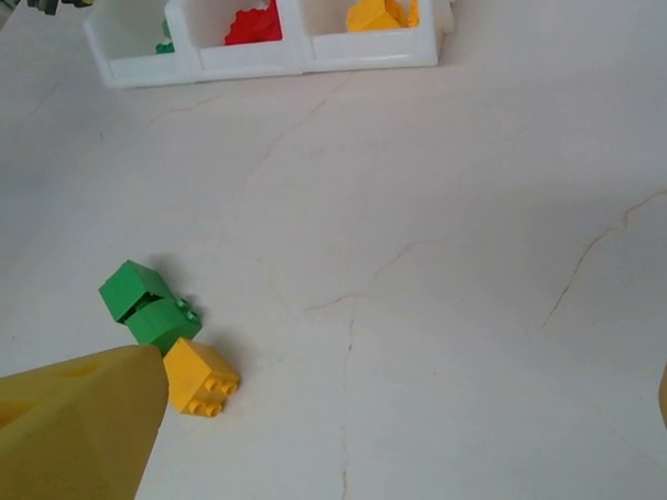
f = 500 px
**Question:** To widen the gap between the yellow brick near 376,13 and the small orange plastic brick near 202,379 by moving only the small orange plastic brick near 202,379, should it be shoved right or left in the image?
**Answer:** Left

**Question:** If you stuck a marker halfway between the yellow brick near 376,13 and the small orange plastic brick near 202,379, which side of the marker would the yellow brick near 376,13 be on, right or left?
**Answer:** Right

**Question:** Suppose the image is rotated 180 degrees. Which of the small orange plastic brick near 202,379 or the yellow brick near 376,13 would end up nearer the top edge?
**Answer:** The small orange plastic brick

